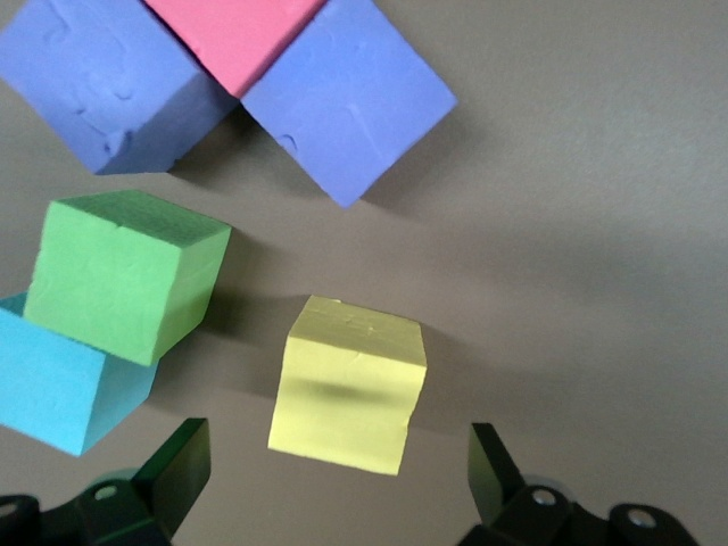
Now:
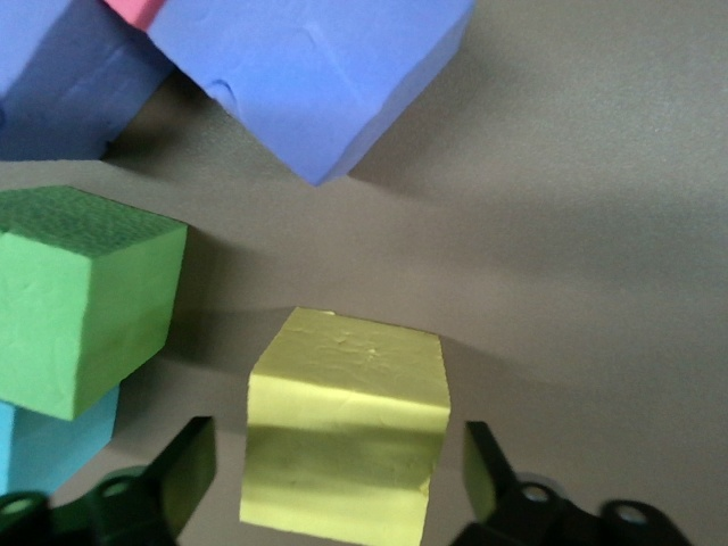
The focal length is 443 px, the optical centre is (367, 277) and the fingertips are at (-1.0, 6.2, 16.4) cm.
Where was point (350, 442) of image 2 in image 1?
[354, 389]
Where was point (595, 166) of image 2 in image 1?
[538, 204]
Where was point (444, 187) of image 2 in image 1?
[429, 211]
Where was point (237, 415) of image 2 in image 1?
[256, 379]
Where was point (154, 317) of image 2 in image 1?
[202, 296]
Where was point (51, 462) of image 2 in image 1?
[112, 405]
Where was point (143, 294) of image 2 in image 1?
[200, 277]
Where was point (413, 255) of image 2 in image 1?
[403, 260]
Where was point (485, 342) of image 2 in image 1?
[453, 329]
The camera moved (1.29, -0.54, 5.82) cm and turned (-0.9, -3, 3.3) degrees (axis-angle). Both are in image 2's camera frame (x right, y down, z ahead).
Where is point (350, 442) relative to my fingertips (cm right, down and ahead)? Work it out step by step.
Match in image 1: (354, 389)
Lens distortion: small
With the camera's turn undone = (354, 389) rotated by (0.9, 3, -3.3) degrees = (383, 382)
Parallax in y = 382 - 442 = -60 px
Pixels from centre = 382 - 277 = 105 px
Depth = (focal length · move down - pixels from centre · move ahead) / parallax = (443 · (-0.54) - 105 · 5.82) / (-60) = (-239.22 - 611.1) / (-60) = -850.32 / (-60) = 14.2 cm
Right of the camera = (x - centre x) · depth / focal length = (350 - 367) · 14.2 / 443 = -0.5 cm
Down from the camera = (y - centre y) · depth / focal length = (442 - 277) · 14.2 / 443 = 5.3 cm
From the fingertips = (right, down, depth) - fingertips = (-0.5, 5.3, 14.2) - (-1.0, 6.2, 16.4) = (0.5, -0.9, -2.2) cm
Between the fingers? maybe
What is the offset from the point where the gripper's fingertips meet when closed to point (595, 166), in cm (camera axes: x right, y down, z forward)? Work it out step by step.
Match in image 1: (538, 204)
Lens distortion: small
With the camera's turn undone = (538, 204) rotated by (0.9, 3, -3.3) degrees = (561, 185)
Parallax in x = 561 - 595 = -34 px
Pixels from centre = 561 - 367 = 194 px
Depth = (focal length · move right - pixels from centre · move ahead) / parallax = (443 · 1.29 - 194 · 5.82) / (-34) = (571.47 - 1129.08) / (-34) = -557.61 / (-34) = 16.4 cm
Right of the camera = (x - centre x) · depth / focal length = (595 - 367) · 16.4 / 443 = 8.4 cm
Down from the camera = (y - centre y) · depth / focal length = (166 - 277) · 16.4 / 443 = -4.1 cm
From the fingertips = (right, down, depth) - fingertips = (8.4, -4.1, 16.4) - (-1.0, 6.2, 16.4) = (9.4, -10.3, 0.0) cm
Between the fingers? no
